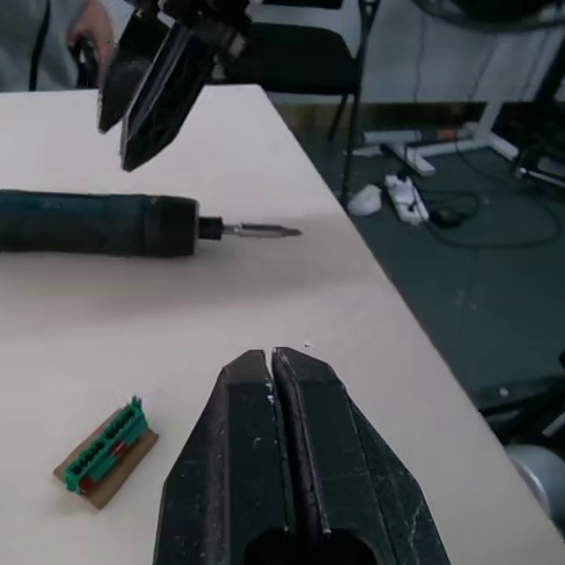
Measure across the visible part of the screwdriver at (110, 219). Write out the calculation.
Physical size: about 3.4 cm
Opposite edges: (109, 254), (112, 195)
Apparent size = sqrt((112 - 109)^2 + (254 - 195)^2) = 59 px
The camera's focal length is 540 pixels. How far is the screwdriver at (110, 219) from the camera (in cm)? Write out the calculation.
Depth = focal length * physical size / apparent size = 540 * 3.4 / 59 = 31.1 cm
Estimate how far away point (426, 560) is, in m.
0.058
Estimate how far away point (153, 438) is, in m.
0.238
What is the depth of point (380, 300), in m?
0.309
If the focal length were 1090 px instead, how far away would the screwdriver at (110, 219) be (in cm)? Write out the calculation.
Depth = focal length * physical size / apparent size = 1090 * 3.4 / 59 = 62.8 cm
